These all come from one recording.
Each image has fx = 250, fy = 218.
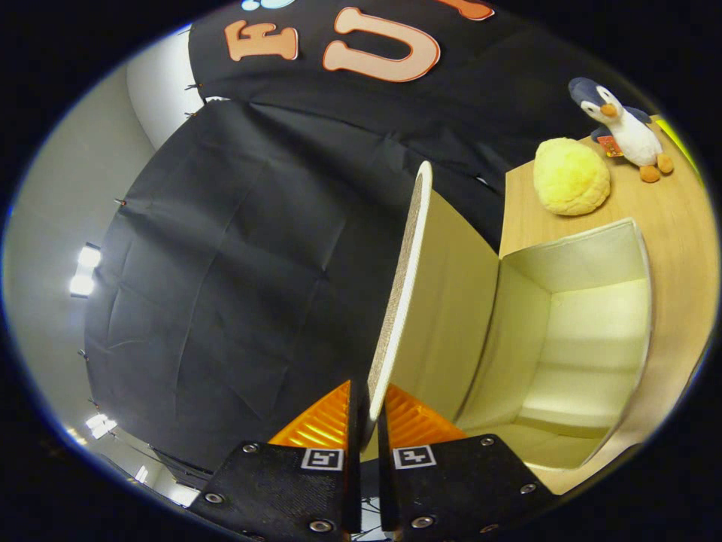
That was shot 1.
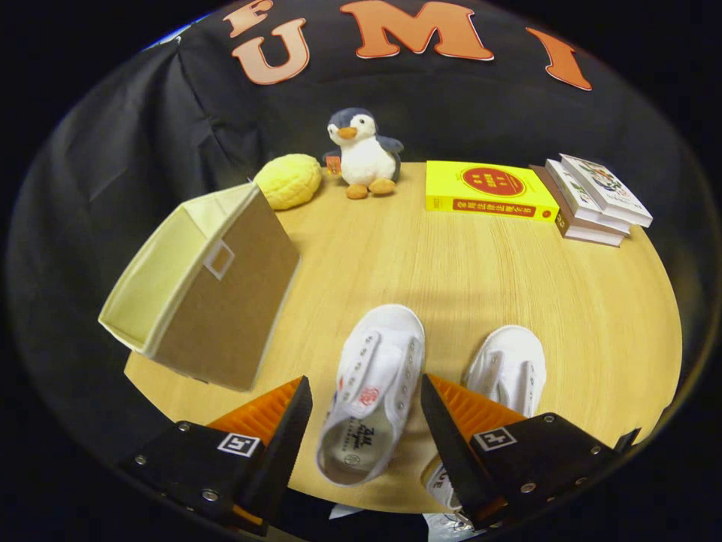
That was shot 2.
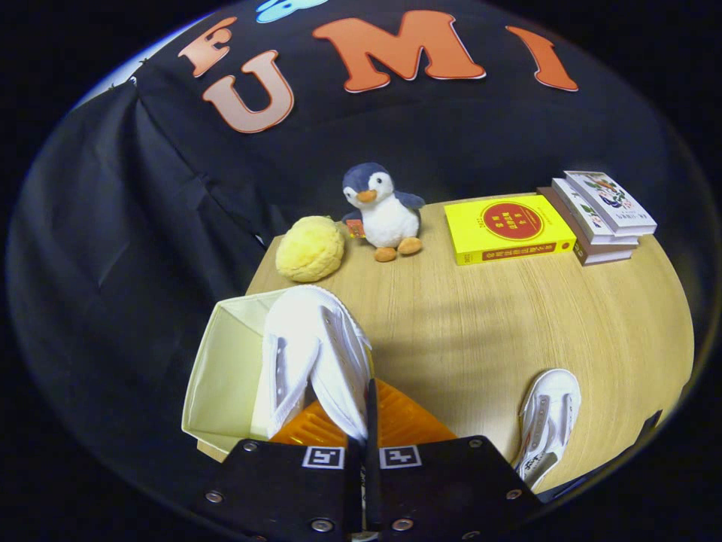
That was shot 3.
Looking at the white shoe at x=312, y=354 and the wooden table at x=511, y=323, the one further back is the wooden table.
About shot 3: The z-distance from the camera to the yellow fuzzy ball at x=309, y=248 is forty-nine centimetres.
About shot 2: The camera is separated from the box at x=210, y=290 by twenty-one centimetres.
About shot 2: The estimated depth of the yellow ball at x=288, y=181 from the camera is forty-six centimetres.
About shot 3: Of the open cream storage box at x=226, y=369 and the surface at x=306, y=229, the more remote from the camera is the surface at x=306, y=229.
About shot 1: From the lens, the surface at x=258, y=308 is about sixty-nine centimetres away.
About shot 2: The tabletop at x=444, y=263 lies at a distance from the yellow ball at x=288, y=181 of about thirty-six centimetres.
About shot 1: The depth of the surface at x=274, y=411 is sixty-five centimetres.
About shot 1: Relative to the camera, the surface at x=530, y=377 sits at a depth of twenty-six centimetres.
